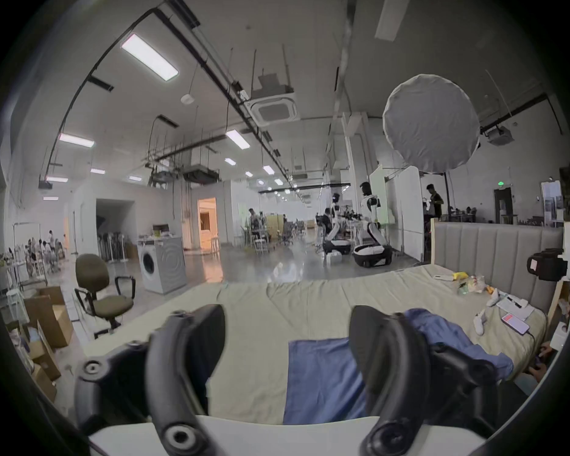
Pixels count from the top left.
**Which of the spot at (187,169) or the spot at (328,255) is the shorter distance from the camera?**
spot at (328,255)

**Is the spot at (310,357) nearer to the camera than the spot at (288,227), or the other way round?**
spot at (310,357)

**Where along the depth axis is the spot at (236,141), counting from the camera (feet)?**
15.1

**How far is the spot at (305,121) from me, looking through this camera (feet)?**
21.2

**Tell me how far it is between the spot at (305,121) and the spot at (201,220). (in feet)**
21.0

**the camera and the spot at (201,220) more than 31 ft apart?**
No.

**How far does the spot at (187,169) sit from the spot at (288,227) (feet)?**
16.0

